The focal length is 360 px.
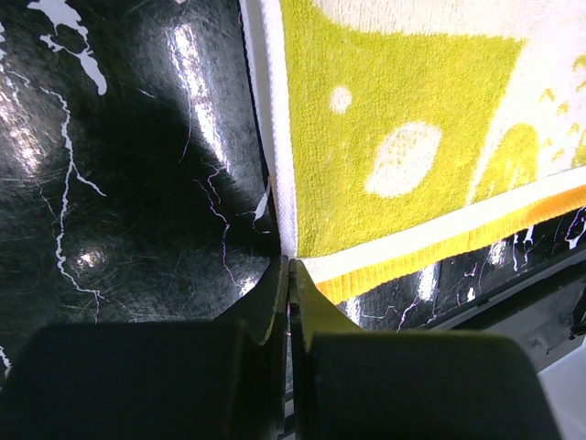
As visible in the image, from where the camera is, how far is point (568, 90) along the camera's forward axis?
18.1 centimetres

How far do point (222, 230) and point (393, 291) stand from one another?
0.112 m

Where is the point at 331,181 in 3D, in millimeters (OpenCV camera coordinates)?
(15, -17, 141)

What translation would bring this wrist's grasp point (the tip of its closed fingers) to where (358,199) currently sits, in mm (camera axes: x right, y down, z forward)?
(29, -29, 2)

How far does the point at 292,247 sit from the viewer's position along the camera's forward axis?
0.149 m

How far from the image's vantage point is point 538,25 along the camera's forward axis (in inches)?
6.08

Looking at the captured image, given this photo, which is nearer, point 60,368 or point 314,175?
point 60,368

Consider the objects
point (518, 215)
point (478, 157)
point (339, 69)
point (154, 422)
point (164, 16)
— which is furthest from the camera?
point (518, 215)

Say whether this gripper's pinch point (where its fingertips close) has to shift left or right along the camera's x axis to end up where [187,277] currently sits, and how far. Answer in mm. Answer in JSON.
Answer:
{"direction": "left", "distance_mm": 41}

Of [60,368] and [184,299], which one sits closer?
[60,368]

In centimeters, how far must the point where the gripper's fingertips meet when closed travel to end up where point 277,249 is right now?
1.1

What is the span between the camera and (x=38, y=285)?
0.119 metres

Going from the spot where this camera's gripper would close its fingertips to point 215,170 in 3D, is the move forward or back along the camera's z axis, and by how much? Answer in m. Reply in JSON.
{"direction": "back", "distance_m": 0.022}

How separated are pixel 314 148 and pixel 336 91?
0.022 metres

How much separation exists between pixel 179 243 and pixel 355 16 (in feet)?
0.331

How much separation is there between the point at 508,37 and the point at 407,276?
0.124 metres

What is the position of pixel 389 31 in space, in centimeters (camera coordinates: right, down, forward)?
(3.4, -6.8, 12.6)

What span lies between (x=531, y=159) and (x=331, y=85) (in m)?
0.134

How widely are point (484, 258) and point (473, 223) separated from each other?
0.049 m

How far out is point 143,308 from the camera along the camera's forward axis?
140 mm

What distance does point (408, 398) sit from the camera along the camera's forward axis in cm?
3.0

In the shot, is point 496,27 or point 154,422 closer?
point 154,422

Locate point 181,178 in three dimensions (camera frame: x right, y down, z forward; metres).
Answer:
(-0.039, -0.016, 0.123)

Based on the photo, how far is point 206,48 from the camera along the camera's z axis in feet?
0.356

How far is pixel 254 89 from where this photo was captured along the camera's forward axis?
120 millimetres

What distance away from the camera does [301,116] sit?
4.92 inches

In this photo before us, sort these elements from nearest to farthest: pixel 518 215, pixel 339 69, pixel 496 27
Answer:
pixel 339 69, pixel 496 27, pixel 518 215
